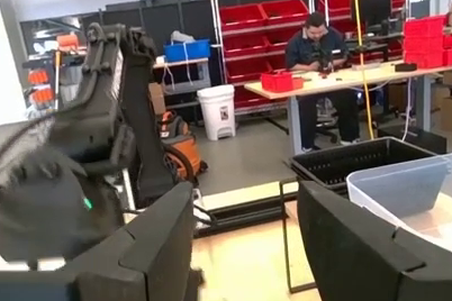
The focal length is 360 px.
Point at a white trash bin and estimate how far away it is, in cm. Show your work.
Location: (216, 108)
Opposite edges: (214, 87), (226, 137)
Apparent size = √((226 - 214)² + (137 - 87)²) = 51 px
Actual size ≈ 56.4 cm
Depth = focal length × actual size / apparent size = 360 × 56.4 / 51 = 398.1 cm
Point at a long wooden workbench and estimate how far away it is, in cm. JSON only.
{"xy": [377, 72], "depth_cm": 267.8}
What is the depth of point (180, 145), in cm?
306.0
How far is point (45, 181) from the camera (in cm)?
25.5
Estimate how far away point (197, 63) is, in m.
4.175
